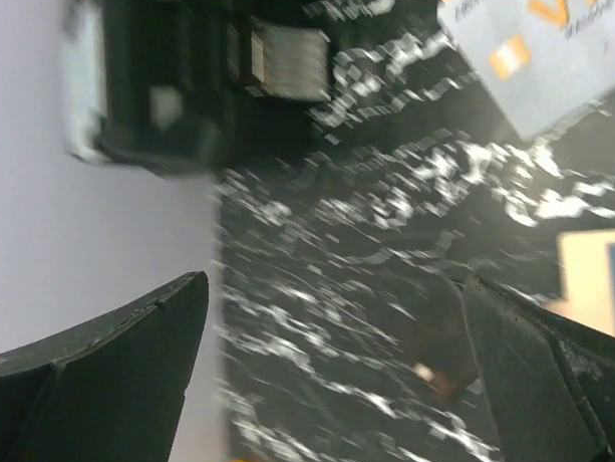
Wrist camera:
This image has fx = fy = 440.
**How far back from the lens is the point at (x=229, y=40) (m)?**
around 0.398 metres

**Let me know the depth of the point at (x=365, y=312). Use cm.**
around 42.7 centimetres

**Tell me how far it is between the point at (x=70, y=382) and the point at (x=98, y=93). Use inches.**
around 13.7 inches

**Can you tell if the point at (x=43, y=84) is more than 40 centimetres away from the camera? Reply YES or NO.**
YES

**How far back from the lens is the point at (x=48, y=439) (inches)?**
around 2.8 inches

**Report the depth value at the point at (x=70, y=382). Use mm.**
around 77 millimetres

